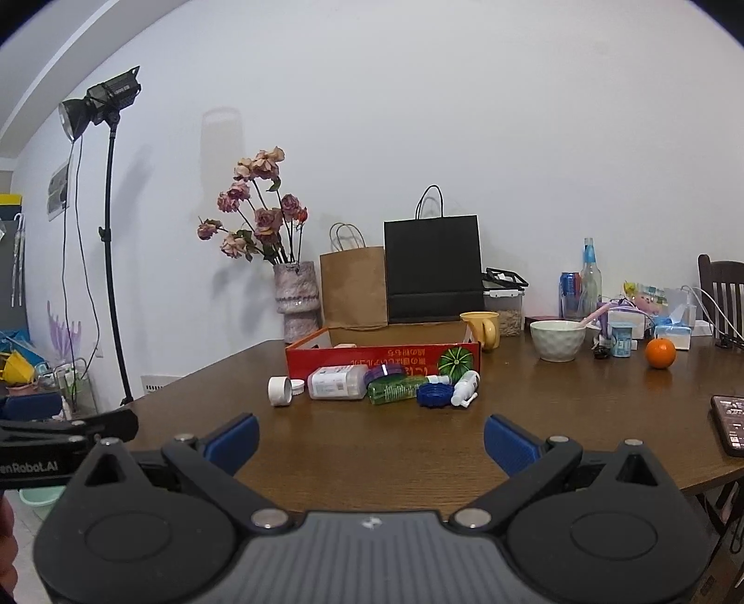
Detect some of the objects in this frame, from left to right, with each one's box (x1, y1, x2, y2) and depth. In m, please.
1. marbled flower vase: [274, 262, 320, 343], 0.970 m
2. red cardboard box: [286, 322, 480, 380], 0.542 m
3. clear plastic bottle: [307, 365, 368, 400], 0.507 m
4. brown paper bag: [320, 225, 388, 328], 0.987 m
5. clear plastic bottle: [367, 375, 450, 404], 0.494 m
6. black paper bag: [385, 216, 484, 323], 0.881 m
7. white spray bottle: [451, 370, 480, 408], 0.463 m
8. yellow mug: [460, 311, 500, 351], 0.729 m
9. white bowl: [530, 320, 586, 362], 0.586 m
10. blue soda can: [560, 272, 580, 296], 0.853 m
11. clear glass bottle: [579, 237, 602, 318], 0.836 m
12. orange fruit: [645, 338, 676, 369], 0.467 m

